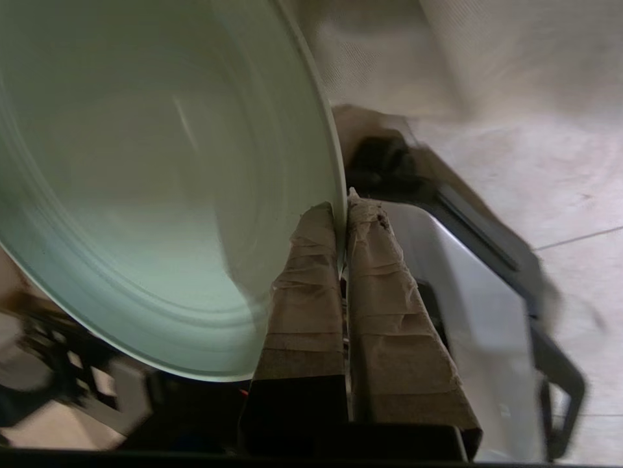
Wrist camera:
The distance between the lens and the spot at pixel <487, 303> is 0.44 meters.
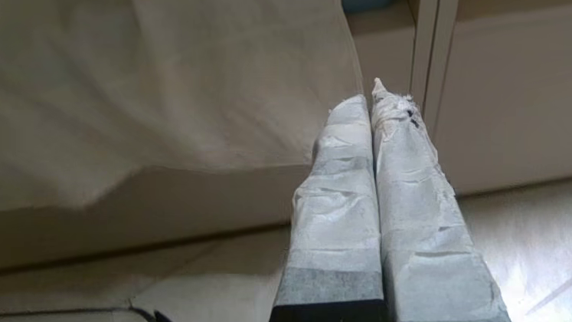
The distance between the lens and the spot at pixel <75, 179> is 0.46 meters.
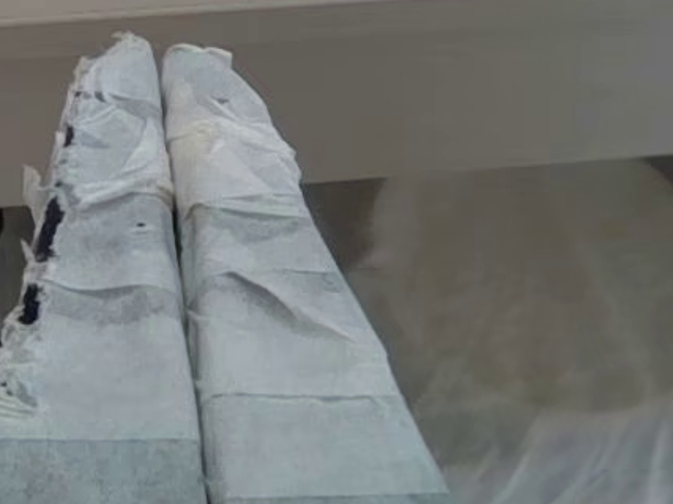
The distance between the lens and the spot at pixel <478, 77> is 0.33 meters.
